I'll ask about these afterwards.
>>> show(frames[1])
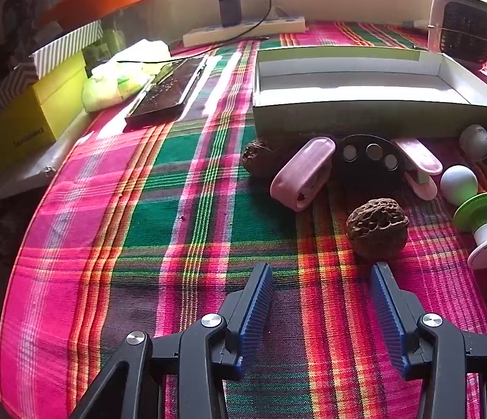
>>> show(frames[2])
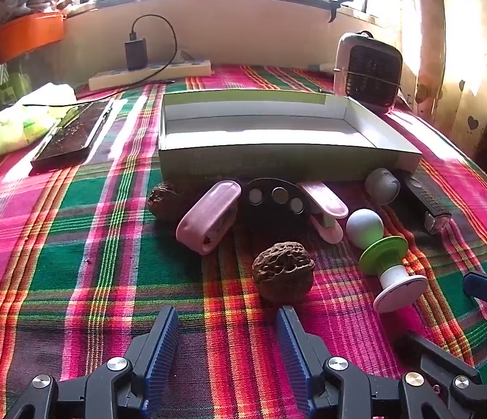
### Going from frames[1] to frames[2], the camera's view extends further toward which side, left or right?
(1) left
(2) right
2

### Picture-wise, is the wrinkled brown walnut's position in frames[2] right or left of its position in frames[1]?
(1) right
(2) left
2

